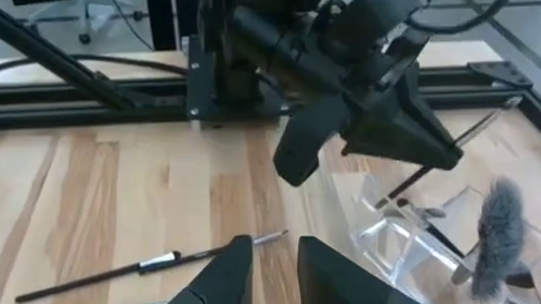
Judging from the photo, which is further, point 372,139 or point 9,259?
point 9,259

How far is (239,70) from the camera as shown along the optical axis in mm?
472

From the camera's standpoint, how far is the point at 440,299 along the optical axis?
35.0 cm

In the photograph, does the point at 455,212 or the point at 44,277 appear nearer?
the point at 44,277

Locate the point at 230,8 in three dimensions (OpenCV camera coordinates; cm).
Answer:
(-3.6, -12.3, 36.8)

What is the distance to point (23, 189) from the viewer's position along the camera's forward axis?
0.412 meters

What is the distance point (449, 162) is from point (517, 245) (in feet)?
0.321

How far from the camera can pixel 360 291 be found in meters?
0.074

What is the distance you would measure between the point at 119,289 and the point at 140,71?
33.9cm

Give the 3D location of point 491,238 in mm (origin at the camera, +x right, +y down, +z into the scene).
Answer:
(119, 47, 234)

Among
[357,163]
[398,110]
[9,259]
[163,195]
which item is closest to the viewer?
[398,110]

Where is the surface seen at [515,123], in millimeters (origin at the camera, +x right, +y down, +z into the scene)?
(297, -34, 538)

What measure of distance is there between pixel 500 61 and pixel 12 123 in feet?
2.138

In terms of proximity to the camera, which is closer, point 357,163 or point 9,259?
point 9,259

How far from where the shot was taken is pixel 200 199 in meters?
0.418

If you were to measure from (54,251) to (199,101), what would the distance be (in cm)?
23.3

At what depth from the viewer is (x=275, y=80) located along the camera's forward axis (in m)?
0.344

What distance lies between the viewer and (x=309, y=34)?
31.6 centimetres

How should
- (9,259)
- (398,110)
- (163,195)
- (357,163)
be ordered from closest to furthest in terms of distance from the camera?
(398,110), (9,259), (163,195), (357,163)

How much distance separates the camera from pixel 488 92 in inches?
22.10

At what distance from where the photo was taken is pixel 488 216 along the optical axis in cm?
23.8

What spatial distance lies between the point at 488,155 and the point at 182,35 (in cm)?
61.2

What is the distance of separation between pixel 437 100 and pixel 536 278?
0.810 feet
